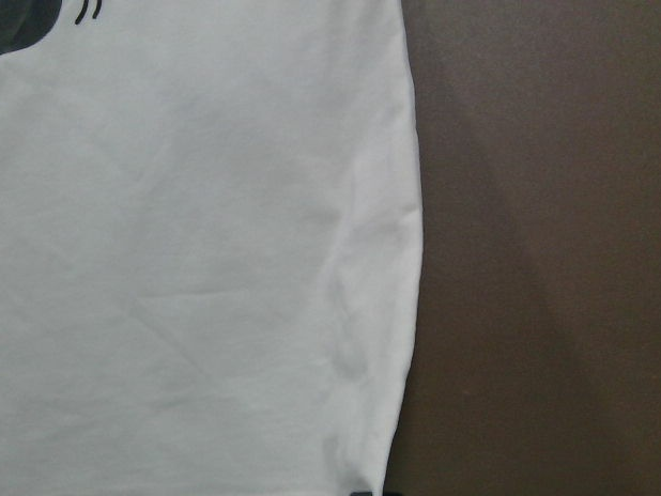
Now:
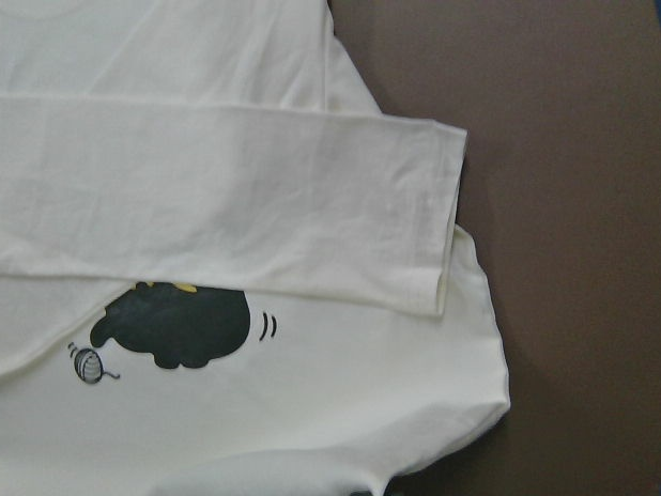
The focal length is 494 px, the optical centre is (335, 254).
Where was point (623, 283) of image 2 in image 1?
out of view
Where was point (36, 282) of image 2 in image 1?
out of view
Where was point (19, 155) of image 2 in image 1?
out of view
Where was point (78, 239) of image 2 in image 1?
out of view
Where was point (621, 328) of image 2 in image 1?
out of view
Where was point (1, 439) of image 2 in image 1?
out of view
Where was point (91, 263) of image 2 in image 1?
out of view
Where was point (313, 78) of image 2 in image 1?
out of view
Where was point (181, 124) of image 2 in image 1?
out of view
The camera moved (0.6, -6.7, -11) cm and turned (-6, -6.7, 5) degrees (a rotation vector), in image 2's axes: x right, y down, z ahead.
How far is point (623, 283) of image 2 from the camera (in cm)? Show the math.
In image 1: out of view, so can't triangulate
Estimated depth ≈ 28.3 cm
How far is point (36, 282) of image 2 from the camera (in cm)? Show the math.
In image 1: out of view, so can't triangulate
Estimated depth ≈ 40.6 cm
